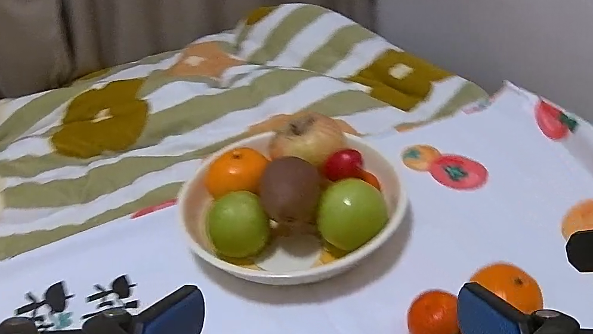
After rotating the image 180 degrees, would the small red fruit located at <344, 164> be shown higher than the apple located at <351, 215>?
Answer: no
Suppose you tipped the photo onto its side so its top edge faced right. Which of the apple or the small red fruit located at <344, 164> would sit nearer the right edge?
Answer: the small red fruit
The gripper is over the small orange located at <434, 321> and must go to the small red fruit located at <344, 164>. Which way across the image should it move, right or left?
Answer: left
